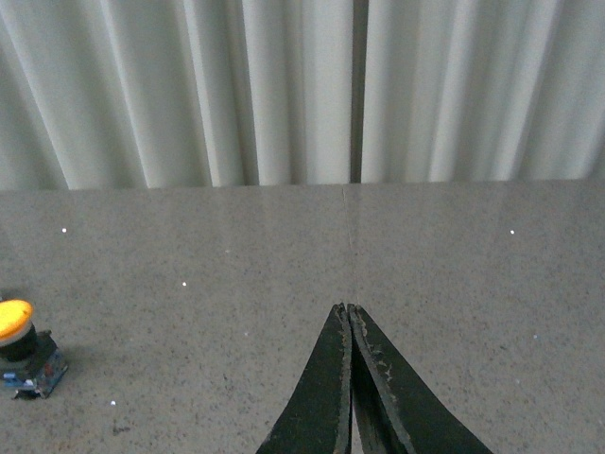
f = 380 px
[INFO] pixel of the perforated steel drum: perforated steel drum not found
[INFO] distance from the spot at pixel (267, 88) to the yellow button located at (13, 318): 0.46 meters
